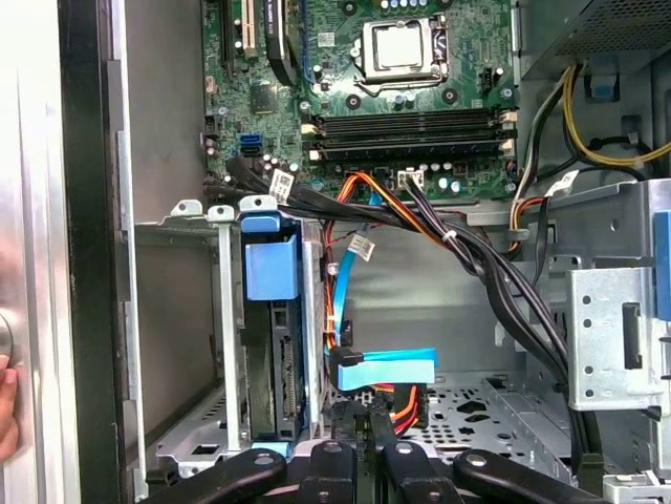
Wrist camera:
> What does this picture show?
It shows the inside of a desktop computer case, with a green motherboard, bundled cables and blue plastic parts, and black gripper fingers at the bottom edge.
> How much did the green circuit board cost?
The photo doesn't show what the circuit board cost.
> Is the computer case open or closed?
Open
> Estimate how far pixel x=206, y=291 lies from pixel x=23, y=483 in the physical scene. (in centimeters) Reply in plain English.
Going straight from pixel x=23, y=483 to pixel x=206, y=291 covers 24.9 cm.
